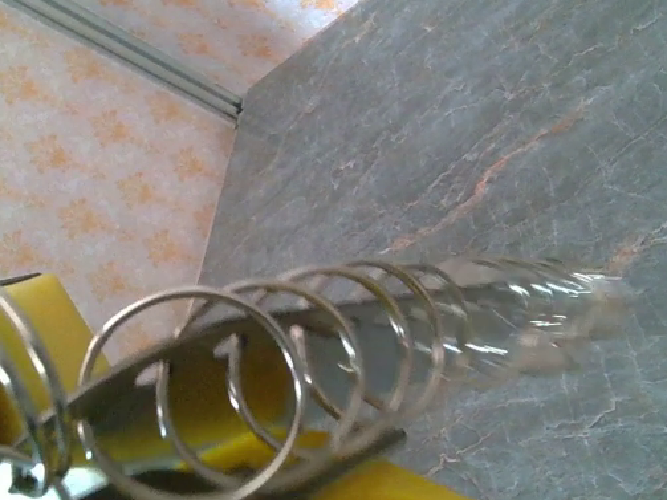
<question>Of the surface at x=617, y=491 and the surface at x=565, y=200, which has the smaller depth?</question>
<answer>surface at x=617, y=491</answer>
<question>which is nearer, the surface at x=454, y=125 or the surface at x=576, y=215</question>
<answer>surface at x=576, y=215</answer>
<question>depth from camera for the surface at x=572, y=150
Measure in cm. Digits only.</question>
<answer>31.6</answer>
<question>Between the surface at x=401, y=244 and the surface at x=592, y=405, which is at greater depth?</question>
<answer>surface at x=401, y=244</answer>
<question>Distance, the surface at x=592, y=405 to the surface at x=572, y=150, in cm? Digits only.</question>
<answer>14.9</answer>
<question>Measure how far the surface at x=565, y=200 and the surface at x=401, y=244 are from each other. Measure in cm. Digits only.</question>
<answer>13.0</answer>
